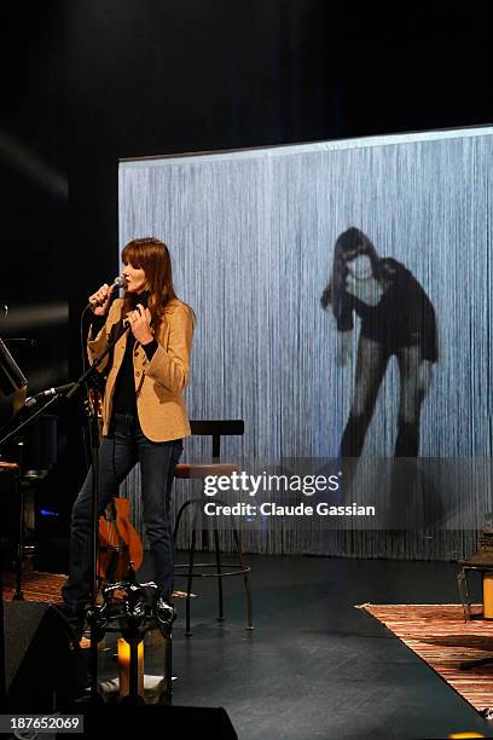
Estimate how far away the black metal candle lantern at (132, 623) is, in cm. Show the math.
Edges: (131, 568), (131, 699)
Physical size ≈ 34.4 cm
Apparent size = 699 - 568 = 131 px
Focal length ≈ 1050 px
Distance = focal length × physical size / apparent size = 1050 × 34.4 / 131 = 275.7 cm
